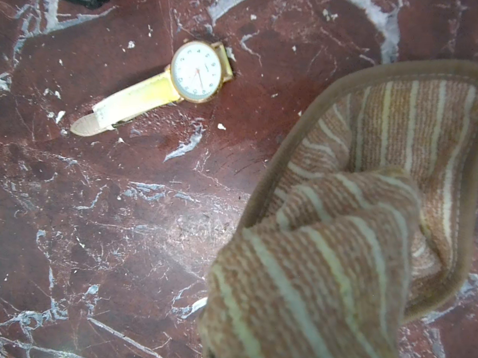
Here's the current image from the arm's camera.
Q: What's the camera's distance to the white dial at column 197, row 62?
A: Maybe 5.7 in.
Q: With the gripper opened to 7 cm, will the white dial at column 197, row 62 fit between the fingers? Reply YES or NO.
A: YES
